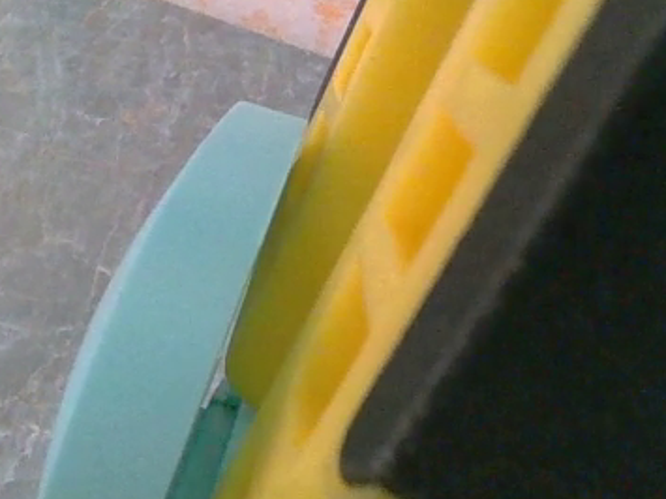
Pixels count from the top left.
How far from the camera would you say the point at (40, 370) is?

405 mm.

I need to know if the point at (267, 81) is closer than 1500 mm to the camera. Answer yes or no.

Yes.

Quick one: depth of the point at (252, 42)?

728 mm.

